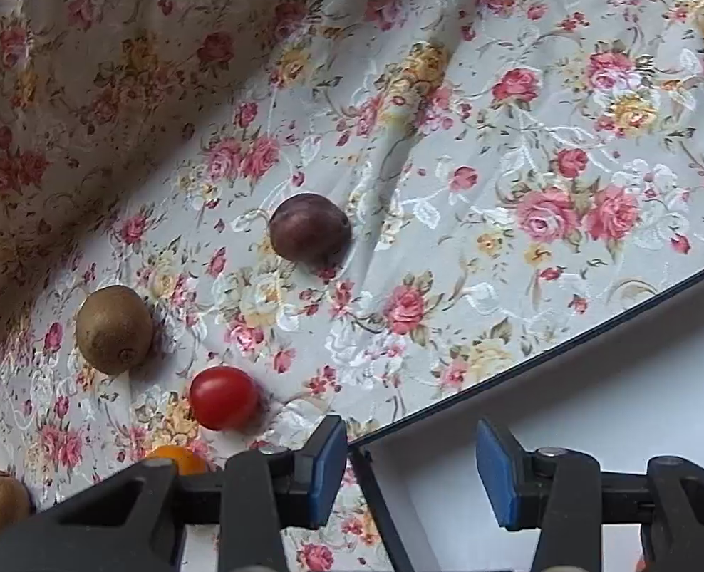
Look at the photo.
The shallow black-edged box @ (683, 377) or the dark plum @ (309, 238): which one is nearer the camera? Tell me briefly. That's the shallow black-edged box.
Is the point at (417, 355) less than 0.4 metres away from where the picture was taken? Reply YES or NO. YES.
What's the range from the camera to the tomato @ (221, 398)? Tell me briefly. Depth: 0.258 metres.
quick q: the point at (209, 412) farther from cam than the point at (239, 142)? Reply YES or NO. NO.
Of the two, the point at (345, 480) and the point at (64, 422), which one is farther back? Tell me briefly. The point at (64, 422) is the farther one.
